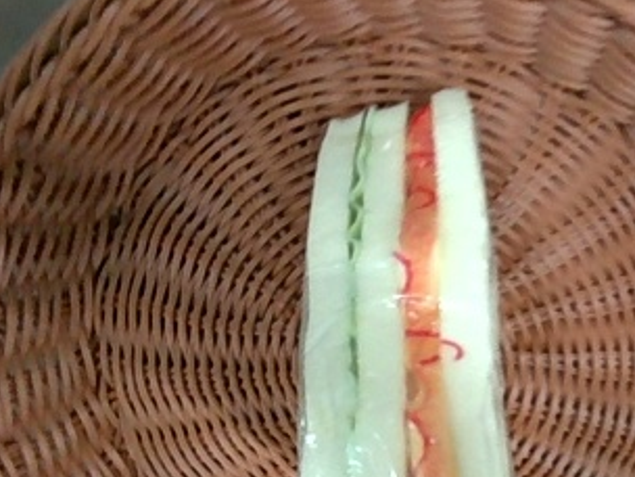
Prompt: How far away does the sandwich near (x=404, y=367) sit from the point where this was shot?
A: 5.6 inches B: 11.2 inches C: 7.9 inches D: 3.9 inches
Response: C

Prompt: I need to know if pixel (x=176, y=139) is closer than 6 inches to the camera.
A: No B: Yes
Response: A

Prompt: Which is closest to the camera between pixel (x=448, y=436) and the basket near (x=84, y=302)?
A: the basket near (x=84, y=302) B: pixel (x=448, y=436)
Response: B

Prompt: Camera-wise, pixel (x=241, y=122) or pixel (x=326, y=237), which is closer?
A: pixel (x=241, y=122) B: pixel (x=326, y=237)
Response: B

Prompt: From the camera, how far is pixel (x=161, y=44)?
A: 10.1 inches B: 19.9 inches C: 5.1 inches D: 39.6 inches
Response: A

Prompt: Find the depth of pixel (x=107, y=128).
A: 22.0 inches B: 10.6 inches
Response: B

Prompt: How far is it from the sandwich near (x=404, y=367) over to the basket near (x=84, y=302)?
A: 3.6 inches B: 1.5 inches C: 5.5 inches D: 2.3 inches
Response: C

